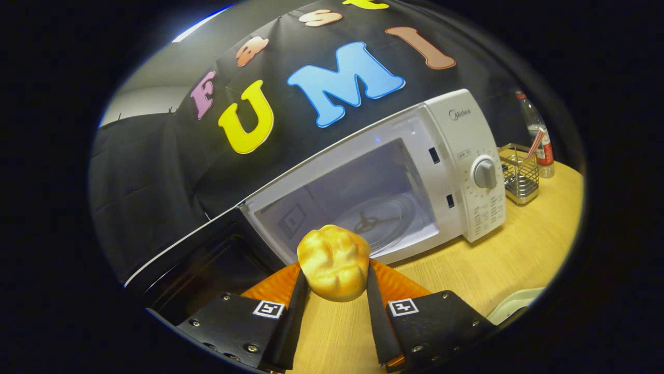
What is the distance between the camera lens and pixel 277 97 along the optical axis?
0.512 m

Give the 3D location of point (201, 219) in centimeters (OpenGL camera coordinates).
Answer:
(-78.9, -17.1, -75.1)

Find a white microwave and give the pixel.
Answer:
(466, 156)

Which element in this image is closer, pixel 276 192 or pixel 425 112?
pixel 425 112

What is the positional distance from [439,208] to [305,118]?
51.3 centimetres

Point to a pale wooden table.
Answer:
(493, 270)

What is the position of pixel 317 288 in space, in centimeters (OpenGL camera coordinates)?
(-1.4, -7.8, -10.4)

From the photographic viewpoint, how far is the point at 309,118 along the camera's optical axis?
1.704ft

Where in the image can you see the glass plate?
[381,221]

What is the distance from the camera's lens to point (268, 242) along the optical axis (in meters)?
0.261

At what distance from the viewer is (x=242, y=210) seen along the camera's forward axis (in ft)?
0.803

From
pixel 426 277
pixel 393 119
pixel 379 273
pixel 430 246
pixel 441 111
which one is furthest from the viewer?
pixel 430 246

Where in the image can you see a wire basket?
(519, 179)

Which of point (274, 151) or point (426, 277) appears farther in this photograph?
point (274, 151)

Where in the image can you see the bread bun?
[333, 270]

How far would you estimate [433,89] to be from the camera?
0.373m

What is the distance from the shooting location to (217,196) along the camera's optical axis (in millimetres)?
742

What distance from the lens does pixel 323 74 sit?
17.43 inches

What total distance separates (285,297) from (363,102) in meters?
0.562

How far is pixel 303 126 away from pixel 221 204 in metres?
0.636

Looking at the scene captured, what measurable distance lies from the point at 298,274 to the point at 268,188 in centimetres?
15.3

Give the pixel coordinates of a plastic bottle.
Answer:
(547,154)

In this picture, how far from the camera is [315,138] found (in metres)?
0.543
